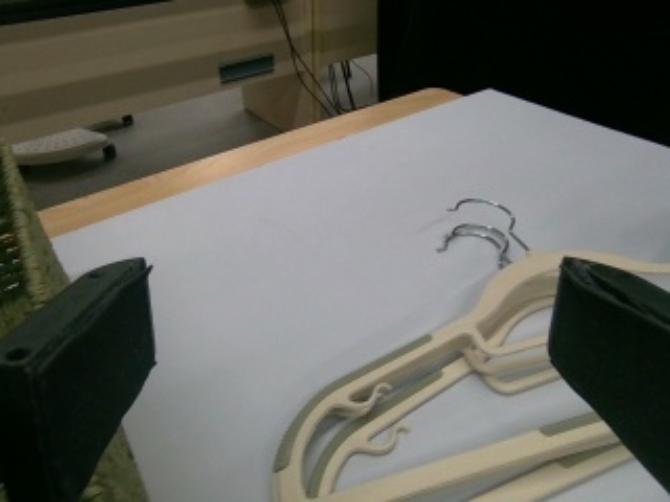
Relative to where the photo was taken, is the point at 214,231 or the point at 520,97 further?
the point at 520,97

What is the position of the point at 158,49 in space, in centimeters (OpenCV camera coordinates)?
(-53.7, -61.3, 133.8)

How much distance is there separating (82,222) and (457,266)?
36.3cm

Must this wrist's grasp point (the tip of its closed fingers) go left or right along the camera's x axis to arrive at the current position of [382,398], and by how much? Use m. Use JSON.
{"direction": "right", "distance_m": 0.026}

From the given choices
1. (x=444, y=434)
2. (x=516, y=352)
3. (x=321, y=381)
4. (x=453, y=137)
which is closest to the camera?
(x=444, y=434)

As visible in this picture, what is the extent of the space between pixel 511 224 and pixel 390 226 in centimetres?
10.8

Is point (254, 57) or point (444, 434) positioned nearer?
point (444, 434)

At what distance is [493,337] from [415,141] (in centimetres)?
30.7

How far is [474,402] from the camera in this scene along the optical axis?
0.276 m

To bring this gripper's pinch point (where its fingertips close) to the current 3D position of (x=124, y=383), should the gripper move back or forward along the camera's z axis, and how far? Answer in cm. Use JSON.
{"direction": "back", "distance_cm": 3.4}

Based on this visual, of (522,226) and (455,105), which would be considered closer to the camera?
(522,226)

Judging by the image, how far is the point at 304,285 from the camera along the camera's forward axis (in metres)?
0.354

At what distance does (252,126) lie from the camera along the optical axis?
2.050 m

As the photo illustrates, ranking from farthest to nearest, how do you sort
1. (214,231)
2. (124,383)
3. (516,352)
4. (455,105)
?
(455,105) → (214,231) → (516,352) → (124,383)

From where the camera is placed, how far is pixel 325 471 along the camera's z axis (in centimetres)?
23.9

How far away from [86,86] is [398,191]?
1206mm

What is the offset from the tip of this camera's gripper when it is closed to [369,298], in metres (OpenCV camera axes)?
(0.024, 0.028, 0.231)

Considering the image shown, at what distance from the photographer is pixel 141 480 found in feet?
0.745

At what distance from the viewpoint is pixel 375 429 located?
25.9 cm

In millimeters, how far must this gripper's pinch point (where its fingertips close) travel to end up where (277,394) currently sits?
185

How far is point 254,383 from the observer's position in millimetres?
283

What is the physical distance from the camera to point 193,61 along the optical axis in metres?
1.422

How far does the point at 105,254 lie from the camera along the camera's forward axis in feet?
1.256

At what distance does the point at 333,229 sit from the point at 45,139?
5.726 ft

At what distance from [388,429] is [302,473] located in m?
0.054

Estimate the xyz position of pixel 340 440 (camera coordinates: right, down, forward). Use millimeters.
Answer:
(3, 105, 253)

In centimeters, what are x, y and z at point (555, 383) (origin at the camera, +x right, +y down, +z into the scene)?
(13.5, 8.2, 28.7)
